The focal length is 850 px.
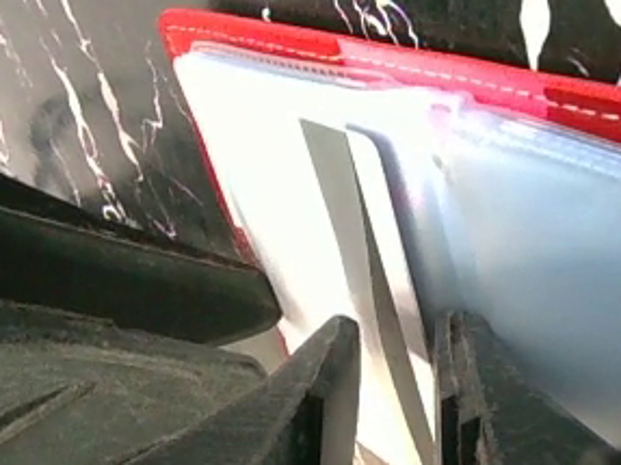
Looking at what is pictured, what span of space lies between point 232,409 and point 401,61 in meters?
0.057

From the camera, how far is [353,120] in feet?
0.438

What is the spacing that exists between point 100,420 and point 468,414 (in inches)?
3.89

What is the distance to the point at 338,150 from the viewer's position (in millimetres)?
140

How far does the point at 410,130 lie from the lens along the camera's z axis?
12.4 cm

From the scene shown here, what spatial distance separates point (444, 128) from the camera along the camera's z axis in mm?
118

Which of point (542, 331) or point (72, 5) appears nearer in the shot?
point (542, 331)

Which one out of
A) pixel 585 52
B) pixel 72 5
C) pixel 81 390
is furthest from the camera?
pixel 72 5

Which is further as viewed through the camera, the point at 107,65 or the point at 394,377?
the point at 107,65

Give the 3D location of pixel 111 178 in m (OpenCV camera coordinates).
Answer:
(-0.064, -0.018, 0.290)

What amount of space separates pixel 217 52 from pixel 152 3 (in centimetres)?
4.0

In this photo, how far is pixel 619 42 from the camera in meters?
0.096

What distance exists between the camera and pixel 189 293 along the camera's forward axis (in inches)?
7.62

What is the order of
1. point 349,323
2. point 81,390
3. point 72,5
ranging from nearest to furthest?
point 349,323, point 81,390, point 72,5

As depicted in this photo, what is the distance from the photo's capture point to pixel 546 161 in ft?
0.343

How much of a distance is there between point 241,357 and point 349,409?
1.64 inches

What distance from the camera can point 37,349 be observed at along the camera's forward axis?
0.163m

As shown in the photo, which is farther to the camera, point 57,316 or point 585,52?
point 57,316

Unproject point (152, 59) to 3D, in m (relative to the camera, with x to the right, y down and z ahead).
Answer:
(-0.037, -0.042, 0.213)

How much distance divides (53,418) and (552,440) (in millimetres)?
115

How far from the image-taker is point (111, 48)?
23.1cm

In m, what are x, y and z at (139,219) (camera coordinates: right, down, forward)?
(-0.054, -0.004, 0.288)

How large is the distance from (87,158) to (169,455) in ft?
0.751
